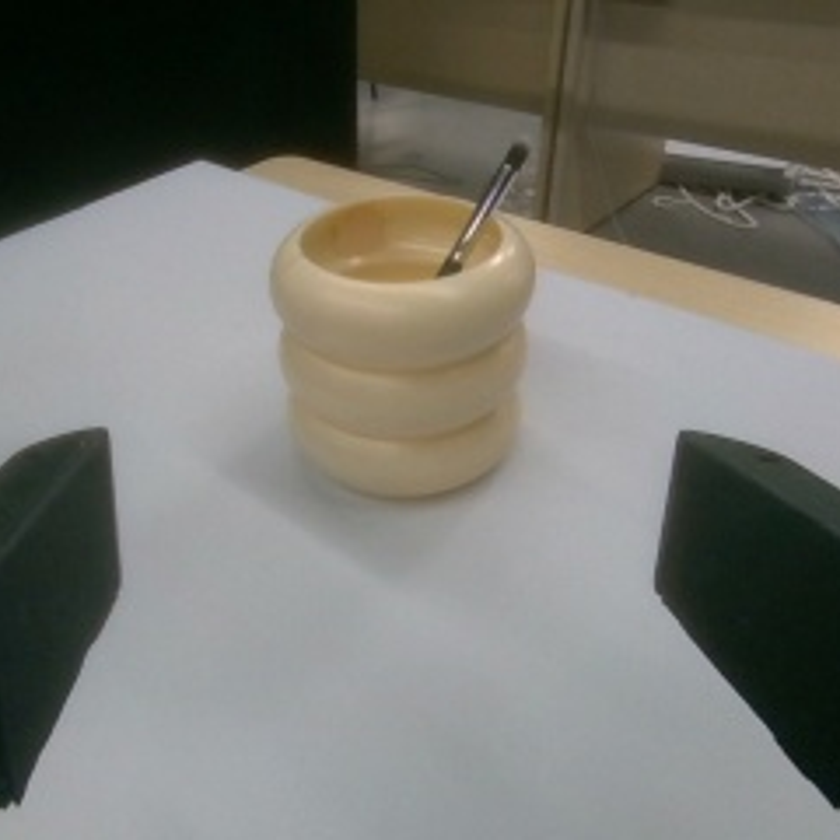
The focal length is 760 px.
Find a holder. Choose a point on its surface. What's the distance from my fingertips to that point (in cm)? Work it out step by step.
Where the fingertips would meet: at (377, 464), depth ≈ 11.2 cm
Holder: at (404, 351), depth ≈ 27.0 cm
Forward = object depth - fingertip depth = 27.0 - 11.2 = 15.8 cm
Right of the fingertips ≈ 2.2 cm
Down from the fingertips ≈ -3.0 cm
Straight-line distance = sqrt(forward^2 + right^2 + down^2) = sqrt(15.8^2 + 2.2^2 + (-3.0)^2) = 16.2 cm
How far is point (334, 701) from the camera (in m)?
0.253
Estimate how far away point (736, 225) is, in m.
2.005
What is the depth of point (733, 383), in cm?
37.0
